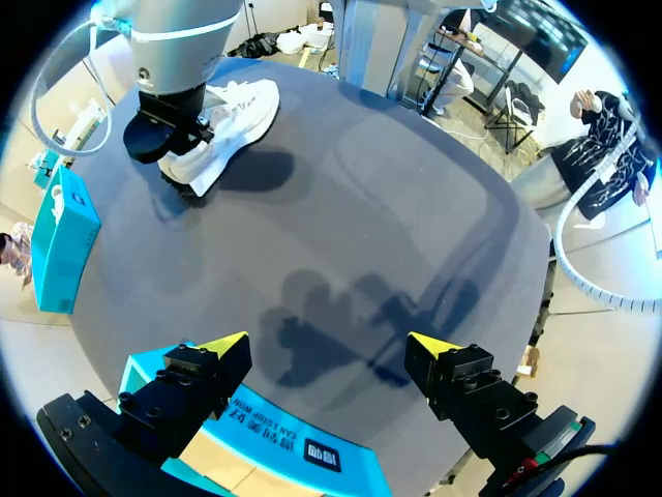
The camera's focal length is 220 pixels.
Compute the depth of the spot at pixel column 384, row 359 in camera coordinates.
Approximately 297 mm
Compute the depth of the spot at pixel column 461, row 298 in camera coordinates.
Approximately 321 mm
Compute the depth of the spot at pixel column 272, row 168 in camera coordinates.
Approximately 356 mm
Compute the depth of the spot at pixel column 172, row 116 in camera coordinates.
Approximately 162 mm
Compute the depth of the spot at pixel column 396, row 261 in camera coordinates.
Approximately 330 mm
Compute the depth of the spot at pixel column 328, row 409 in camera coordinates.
Approximately 275 mm
